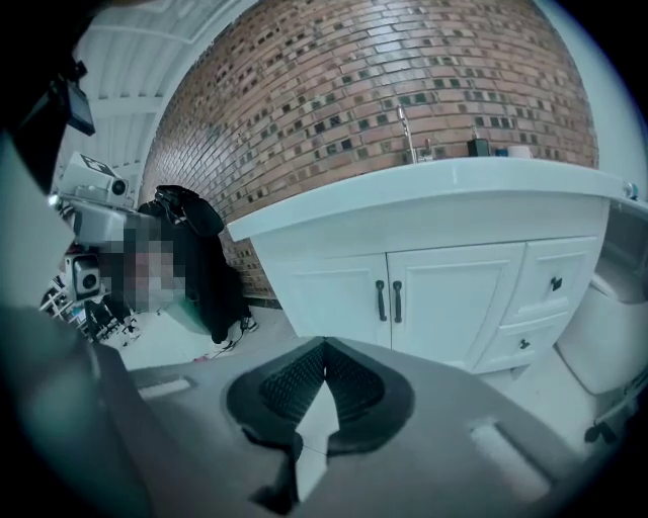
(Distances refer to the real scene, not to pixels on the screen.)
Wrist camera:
(1) How far does point (332,273) sit from point (373,256)?
Solution: 103 millimetres.
(2) In this image, is point (462,226) over 400 millimetres away from the camera? Reply YES or NO.
Solution: NO.
(3) Give the depth of point (332,273) relative to the camera.
Solution: 350 millimetres.
(4) Camera distance of point (373,256)?
Solution: 295 millimetres.
